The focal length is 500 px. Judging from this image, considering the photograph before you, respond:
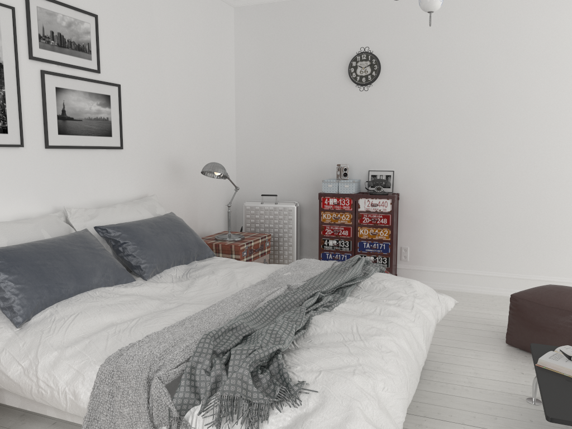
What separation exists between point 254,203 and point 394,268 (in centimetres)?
157

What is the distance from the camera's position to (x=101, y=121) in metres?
3.60

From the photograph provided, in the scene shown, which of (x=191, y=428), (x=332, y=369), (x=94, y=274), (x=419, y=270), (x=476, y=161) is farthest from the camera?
(x=419, y=270)

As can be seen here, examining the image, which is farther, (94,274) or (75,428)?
(94,274)

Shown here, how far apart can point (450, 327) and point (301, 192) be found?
2.15 metres

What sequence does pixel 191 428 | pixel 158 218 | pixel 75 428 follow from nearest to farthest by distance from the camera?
1. pixel 191 428
2. pixel 75 428
3. pixel 158 218

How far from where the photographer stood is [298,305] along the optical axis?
2.49 m

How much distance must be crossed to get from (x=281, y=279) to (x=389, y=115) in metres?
2.59

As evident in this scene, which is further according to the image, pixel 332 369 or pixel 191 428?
pixel 332 369

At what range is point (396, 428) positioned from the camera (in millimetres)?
1745

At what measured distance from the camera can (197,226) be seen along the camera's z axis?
487 cm

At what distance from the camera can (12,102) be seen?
2.91 meters

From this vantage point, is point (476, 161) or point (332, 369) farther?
point (476, 161)

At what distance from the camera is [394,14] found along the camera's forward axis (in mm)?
4738

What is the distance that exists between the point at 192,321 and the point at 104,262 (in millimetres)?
811

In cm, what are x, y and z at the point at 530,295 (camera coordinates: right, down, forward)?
(164, 54, 332)

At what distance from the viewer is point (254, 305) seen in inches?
99.0

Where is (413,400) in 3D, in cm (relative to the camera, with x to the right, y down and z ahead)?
(69, 101, 267)

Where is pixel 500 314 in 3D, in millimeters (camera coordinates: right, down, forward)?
(1782, 827, 4110)

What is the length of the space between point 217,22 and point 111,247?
2906mm

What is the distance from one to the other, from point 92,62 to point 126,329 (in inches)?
83.8

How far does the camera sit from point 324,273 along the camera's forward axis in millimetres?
3106

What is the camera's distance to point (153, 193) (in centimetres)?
420
